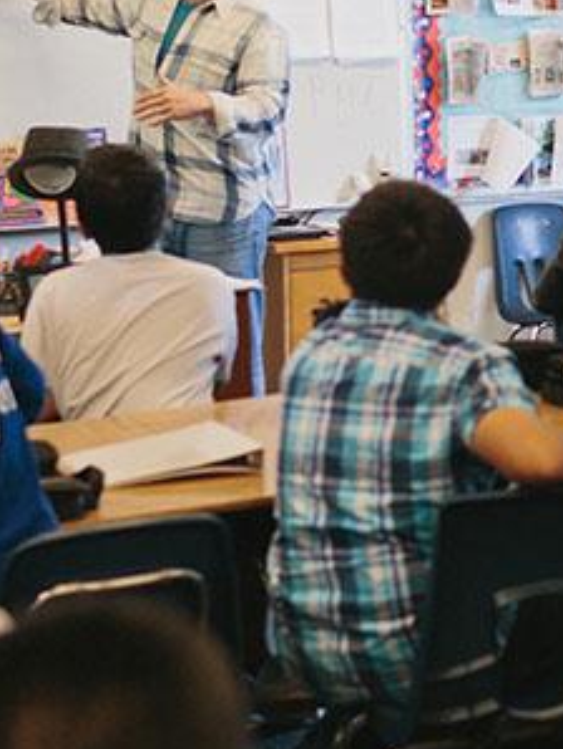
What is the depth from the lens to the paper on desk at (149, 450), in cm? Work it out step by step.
Edges: (63, 471), (238, 430)
Real span parallel to the image plane ≈ 30.1 cm
Apparent span = √((238 − 63)² + (471 − 430)²) = 180 px
Focal length ≈ 2120 px
Depth = focal length × real span / apparent span = 2120 × 30.1 / 180 = 354.5 cm
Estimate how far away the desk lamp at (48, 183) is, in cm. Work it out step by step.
Edges: (81, 129), (61, 260)
Real span parallel to the image plane ≈ 36.3 cm
Apparent span = √((81 − 61)² + (260 − 129)²) = 133 px
Depth = focal length × real span / apparent span = 2120 × 36.3 / 133 = 578.6 cm
